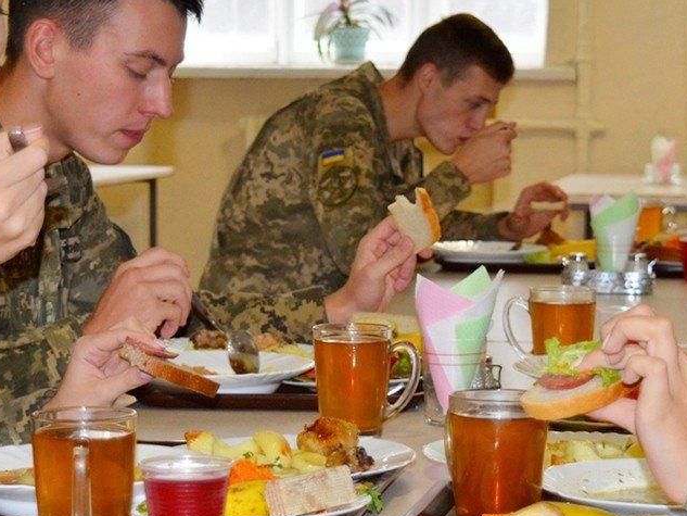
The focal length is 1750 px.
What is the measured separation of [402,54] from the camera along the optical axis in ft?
23.2

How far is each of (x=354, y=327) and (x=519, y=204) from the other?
244cm

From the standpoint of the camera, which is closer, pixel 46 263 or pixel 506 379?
pixel 506 379

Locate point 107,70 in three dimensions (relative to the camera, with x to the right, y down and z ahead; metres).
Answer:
(-0.36, -0.29, 2.66)

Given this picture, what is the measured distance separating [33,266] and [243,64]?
4811 mm

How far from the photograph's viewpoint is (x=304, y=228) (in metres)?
3.66

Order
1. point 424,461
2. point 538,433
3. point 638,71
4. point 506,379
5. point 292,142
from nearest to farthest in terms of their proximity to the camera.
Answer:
point 538,433, point 424,461, point 506,379, point 292,142, point 638,71

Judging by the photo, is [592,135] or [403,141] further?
[592,135]

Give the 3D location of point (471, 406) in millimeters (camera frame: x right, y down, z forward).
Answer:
(111, 129, 1519)

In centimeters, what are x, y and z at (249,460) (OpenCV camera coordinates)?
(-9, 18, 161)

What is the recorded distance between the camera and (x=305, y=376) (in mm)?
2269

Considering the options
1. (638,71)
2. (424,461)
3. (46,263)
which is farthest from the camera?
(638,71)

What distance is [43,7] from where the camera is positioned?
2.71m

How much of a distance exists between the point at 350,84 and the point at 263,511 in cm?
247

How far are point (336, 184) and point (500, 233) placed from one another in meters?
0.82

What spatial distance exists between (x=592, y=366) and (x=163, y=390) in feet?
2.72

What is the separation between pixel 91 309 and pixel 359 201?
100 cm

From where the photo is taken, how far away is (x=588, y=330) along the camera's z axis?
2.35 meters

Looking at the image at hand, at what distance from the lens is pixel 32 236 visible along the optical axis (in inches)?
62.0

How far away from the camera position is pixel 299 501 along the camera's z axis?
1.47 meters

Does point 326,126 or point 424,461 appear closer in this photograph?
point 424,461

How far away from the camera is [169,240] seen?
24.5ft

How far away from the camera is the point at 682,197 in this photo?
212 inches
